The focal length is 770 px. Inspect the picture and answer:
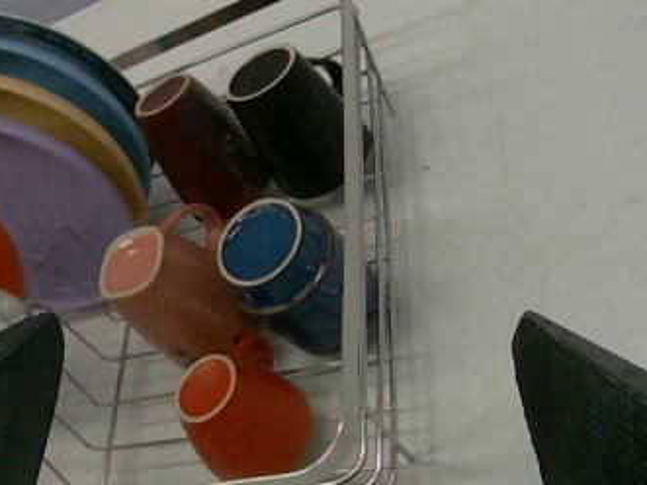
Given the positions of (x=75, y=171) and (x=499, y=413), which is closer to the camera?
(x=499, y=413)

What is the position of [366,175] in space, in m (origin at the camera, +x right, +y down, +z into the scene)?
(0.028, -0.045, 0.509)

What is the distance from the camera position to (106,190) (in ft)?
1.535

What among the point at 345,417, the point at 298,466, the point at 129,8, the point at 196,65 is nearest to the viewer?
the point at 345,417

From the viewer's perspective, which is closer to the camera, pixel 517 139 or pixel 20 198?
pixel 517 139

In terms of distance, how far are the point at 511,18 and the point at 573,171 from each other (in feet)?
0.442

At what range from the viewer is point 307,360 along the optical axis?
467 millimetres

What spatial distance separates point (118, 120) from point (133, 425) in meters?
0.202

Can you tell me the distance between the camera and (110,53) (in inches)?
29.64

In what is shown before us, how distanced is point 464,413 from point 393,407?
0.037m

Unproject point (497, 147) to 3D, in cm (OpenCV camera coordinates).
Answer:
(10.6, -5.8, 47.3)

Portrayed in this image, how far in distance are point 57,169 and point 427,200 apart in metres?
0.229

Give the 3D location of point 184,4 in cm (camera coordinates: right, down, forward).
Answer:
(-13.4, -22.8, 72.5)

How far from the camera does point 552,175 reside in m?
0.446

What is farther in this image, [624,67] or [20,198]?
[20,198]

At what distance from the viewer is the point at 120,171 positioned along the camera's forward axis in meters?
0.486

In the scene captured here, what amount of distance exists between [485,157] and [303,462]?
21.1cm

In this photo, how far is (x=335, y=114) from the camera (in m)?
0.459

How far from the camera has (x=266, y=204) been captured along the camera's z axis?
396 mm

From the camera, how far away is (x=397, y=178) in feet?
1.639

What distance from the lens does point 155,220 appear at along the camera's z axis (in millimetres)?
585

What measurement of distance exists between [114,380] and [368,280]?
0.668 ft

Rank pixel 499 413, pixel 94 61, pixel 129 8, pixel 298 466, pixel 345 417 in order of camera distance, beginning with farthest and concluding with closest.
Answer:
pixel 129 8, pixel 94 61, pixel 298 466, pixel 499 413, pixel 345 417
